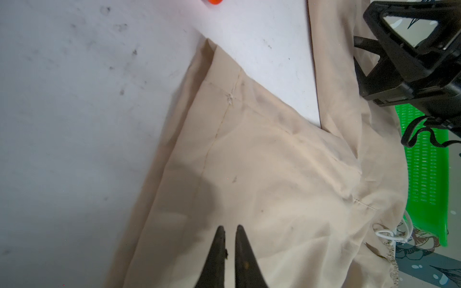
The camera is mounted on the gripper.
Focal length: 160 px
sideways + vertical offset from gripper axis to the pale drawstring
Translate 306 mm to the right and 197 mm down.
Would the gripper still be short of the pale drawstring after advancing 300 mm in the direction it points? Answer yes or no.
No
